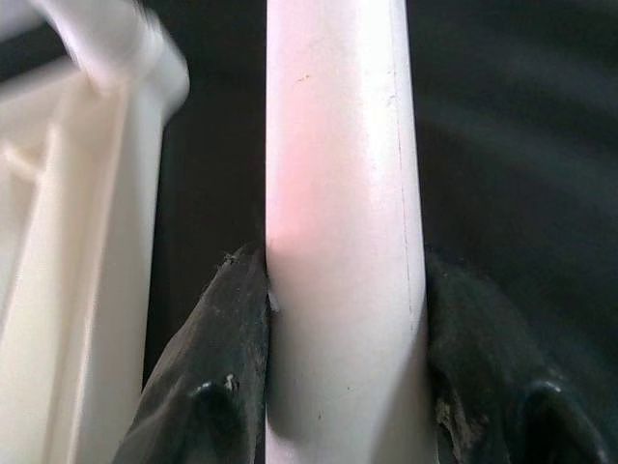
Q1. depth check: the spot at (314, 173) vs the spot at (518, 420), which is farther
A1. the spot at (314, 173)

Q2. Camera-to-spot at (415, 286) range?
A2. 7.7 cm

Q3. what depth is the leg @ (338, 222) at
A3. 7.7 cm

